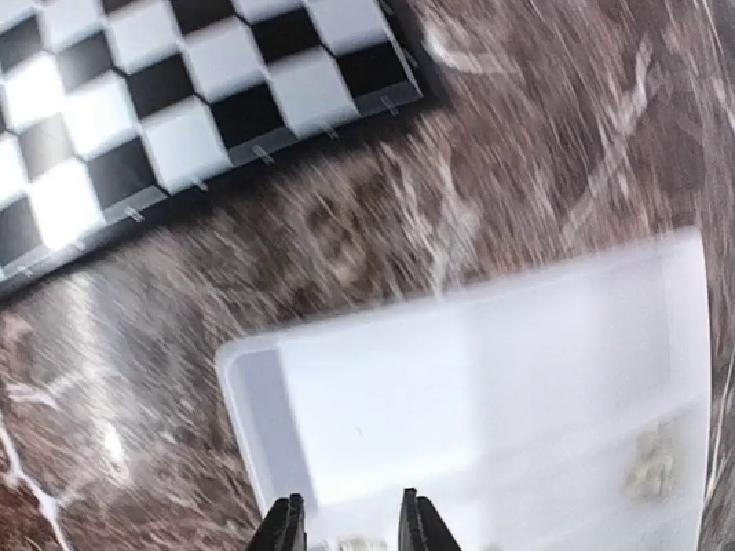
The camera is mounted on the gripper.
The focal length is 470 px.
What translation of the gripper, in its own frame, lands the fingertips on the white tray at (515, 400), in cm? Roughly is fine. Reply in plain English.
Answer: You'd move 9 cm right, 8 cm down and 13 cm forward.
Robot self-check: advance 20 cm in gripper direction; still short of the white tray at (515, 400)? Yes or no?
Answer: no
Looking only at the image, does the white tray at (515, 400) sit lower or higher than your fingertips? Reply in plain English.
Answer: In the image, the white tray at (515, 400) appears higher than the fingertips.
